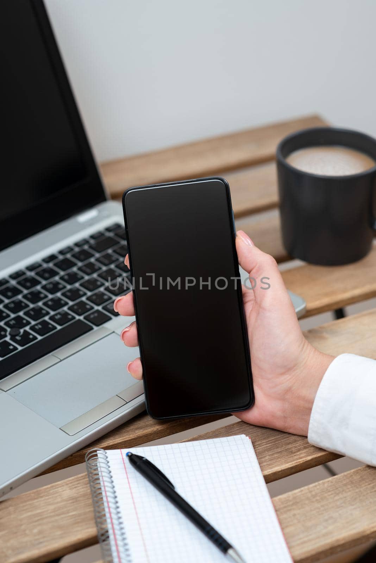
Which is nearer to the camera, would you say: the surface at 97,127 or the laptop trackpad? The laptop trackpad
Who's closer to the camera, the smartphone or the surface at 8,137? The smartphone
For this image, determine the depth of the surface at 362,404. 531 mm
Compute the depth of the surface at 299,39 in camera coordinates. 829 mm
